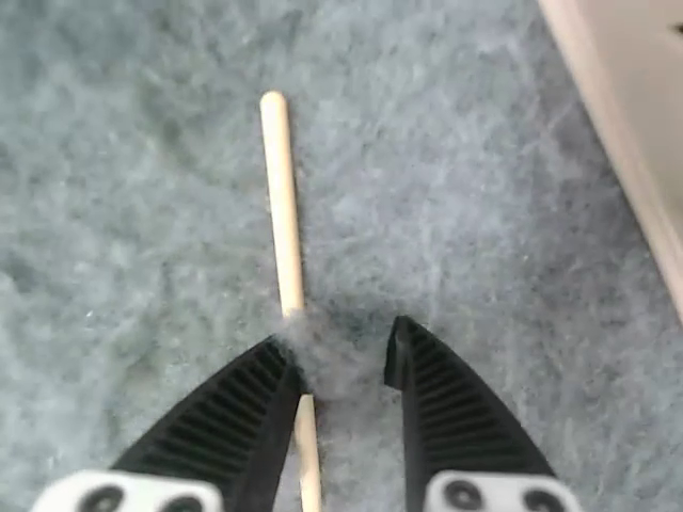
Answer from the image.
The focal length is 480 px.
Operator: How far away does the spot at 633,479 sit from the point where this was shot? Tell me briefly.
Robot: Measured from the camera, the spot at 633,479 is 15 centimetres away.
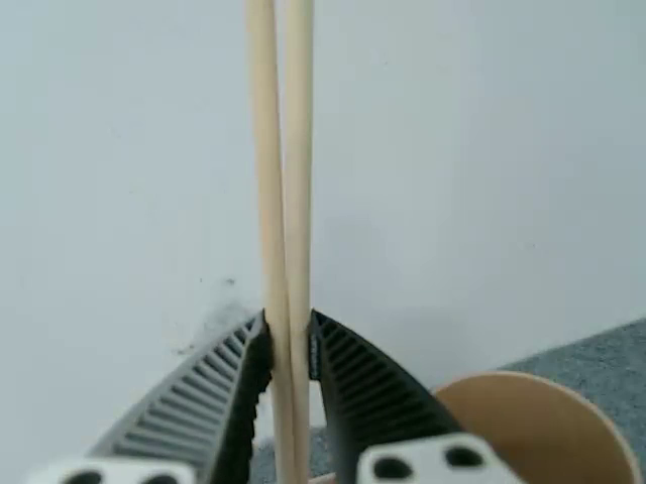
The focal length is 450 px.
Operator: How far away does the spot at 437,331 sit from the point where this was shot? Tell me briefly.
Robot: Measured from the camera, the spot at 437,331 is 38 centimetres away.
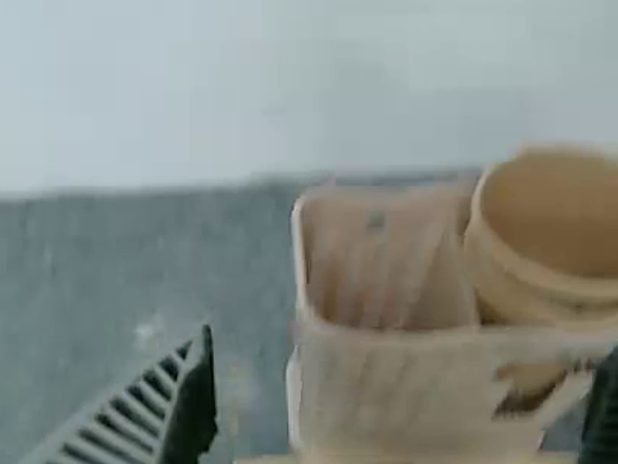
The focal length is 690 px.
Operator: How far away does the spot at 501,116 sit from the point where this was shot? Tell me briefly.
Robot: Measured from the camera, the spot at 501,116 is 49 centimetres away.
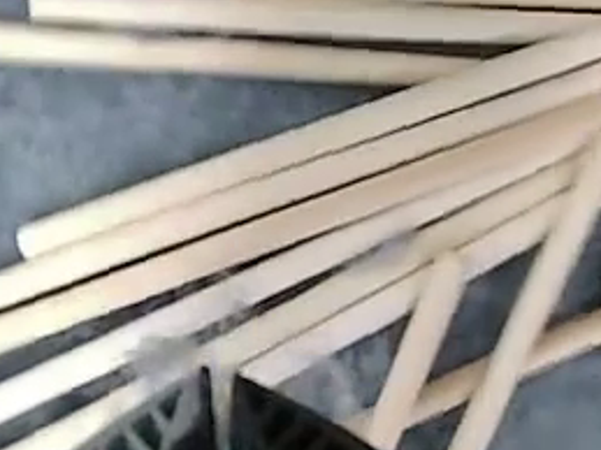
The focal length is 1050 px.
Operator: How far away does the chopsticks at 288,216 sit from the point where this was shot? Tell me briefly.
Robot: Measured from the camera, the chopsticks at 288,216 is 16 centimetres away.
